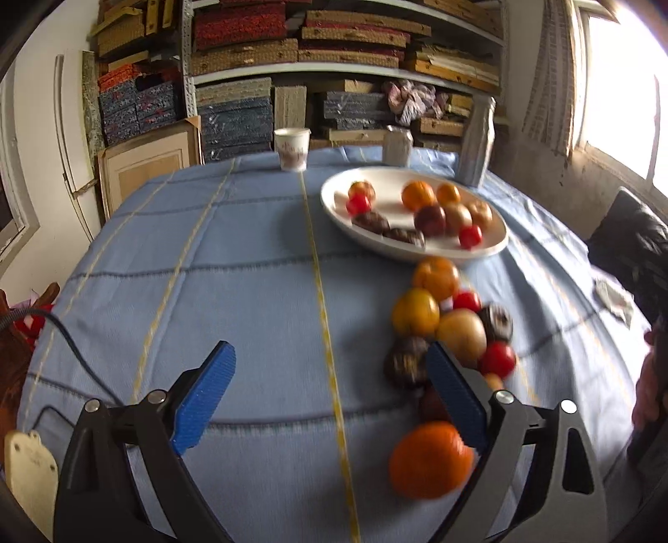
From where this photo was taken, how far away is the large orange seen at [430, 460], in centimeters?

9.6 centimeters

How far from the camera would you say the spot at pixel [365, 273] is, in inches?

10.0 inches

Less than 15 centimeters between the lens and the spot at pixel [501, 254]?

nope

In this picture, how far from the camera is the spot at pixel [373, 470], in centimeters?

12.1 centimeters

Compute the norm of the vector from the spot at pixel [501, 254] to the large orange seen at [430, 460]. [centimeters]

29.3 centimeters

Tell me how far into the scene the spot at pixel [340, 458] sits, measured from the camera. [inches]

5.1 inches

